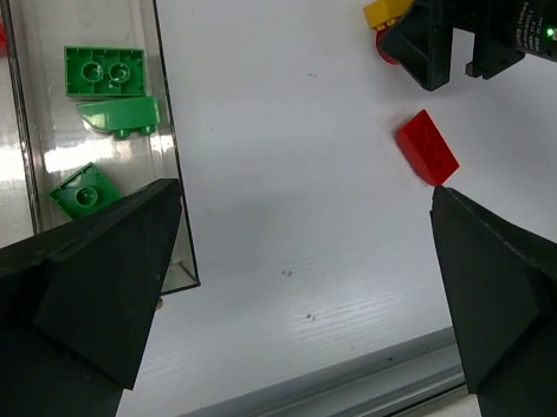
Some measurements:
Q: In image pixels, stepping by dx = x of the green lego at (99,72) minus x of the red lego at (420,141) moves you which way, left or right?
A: left
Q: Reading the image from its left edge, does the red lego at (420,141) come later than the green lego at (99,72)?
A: yes
